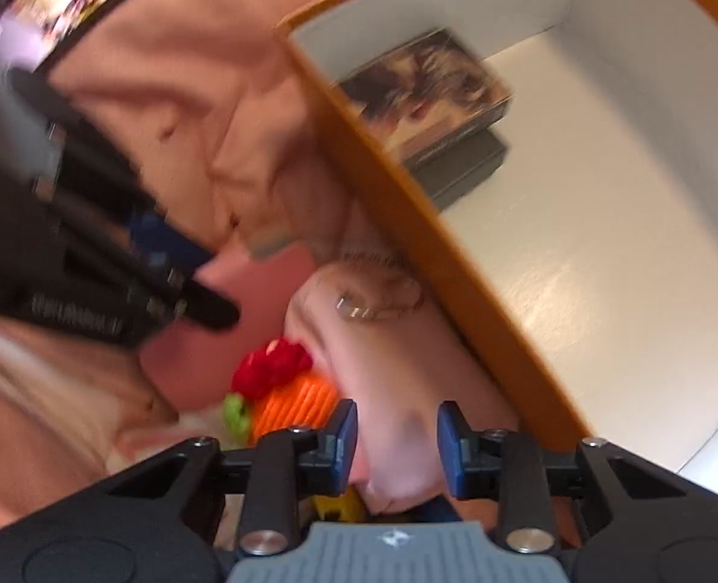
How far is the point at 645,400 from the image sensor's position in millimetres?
221

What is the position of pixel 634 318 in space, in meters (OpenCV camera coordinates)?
(0.160, 0.015, 0.231)

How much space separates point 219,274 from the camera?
0.677ft

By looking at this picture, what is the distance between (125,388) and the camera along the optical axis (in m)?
0.189

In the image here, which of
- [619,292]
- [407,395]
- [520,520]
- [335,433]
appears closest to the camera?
[520,520]

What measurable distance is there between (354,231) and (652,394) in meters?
0.201

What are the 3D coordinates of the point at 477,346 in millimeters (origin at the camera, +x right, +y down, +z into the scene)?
(52, 24, 195)

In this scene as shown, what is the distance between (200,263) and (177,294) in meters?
0.054

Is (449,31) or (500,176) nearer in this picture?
(449,31)

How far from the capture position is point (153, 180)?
0.209m

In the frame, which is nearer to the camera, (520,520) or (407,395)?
(520,520)

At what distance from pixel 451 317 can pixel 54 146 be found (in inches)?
7.36

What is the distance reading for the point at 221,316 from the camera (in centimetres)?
19.2

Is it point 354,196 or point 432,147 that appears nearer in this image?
point 432,147

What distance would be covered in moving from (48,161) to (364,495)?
7.03 inches

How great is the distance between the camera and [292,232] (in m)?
0.257

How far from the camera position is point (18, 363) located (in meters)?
0.151

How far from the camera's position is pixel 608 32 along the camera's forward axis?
240 mm

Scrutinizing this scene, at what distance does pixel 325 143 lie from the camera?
0.231 m

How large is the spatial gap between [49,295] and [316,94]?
4.88 inches

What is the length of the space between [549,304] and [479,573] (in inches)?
8.42

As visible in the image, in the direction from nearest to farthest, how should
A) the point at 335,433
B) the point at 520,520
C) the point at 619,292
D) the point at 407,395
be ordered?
1. the point at 520,520
2. the point at 335,433
3. the point at 407,395
4. the point at 619,292

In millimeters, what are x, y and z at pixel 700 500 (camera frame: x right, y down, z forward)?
(54, 34, 52)
